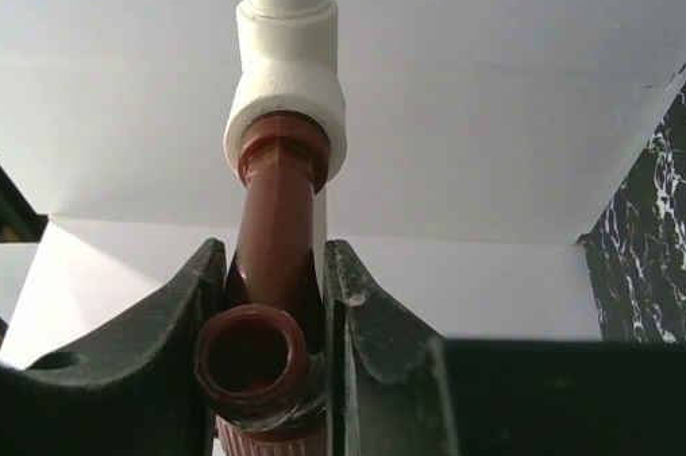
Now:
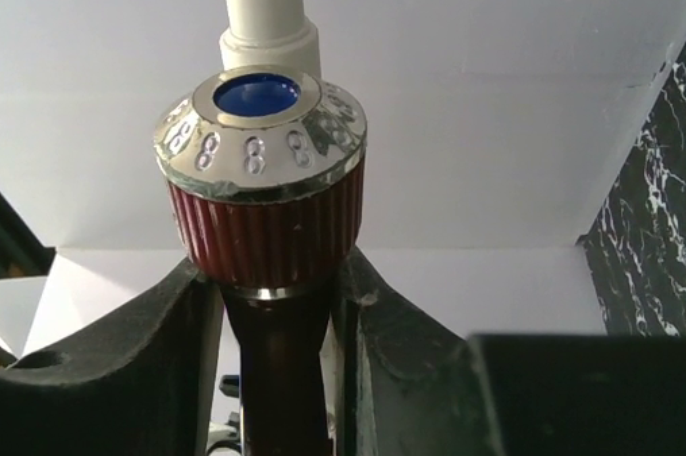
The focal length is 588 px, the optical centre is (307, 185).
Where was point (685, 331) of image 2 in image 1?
[684, 340]
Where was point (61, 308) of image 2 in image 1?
[52, 275]
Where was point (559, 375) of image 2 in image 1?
on the gripper
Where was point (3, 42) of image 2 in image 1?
[1, 2]
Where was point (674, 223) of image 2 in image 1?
[681, 230]
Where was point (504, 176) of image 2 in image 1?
[509, 170]
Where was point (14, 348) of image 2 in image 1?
[3, 313]
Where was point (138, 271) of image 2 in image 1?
[129, 243]
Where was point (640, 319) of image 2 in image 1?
[638, 324]
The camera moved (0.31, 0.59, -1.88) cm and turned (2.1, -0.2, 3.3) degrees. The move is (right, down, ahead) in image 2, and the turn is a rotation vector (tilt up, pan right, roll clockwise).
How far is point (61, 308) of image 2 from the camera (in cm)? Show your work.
Same point in image 1: (52, 275)
Lens distortion: small
Corrected for the turn = (52, 275) rotated by (-2.1, 0.2, -3.3) degrees = (59, 312)
Disparity in y = 312 - 308 = 4 px, too small to triangulate
Estimated depth ≈ 104.5 cm
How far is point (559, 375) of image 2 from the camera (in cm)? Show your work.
Same point in image 1: it moves with the camera, so can't triangulate
Estimated depth ≈ 3.3 cm
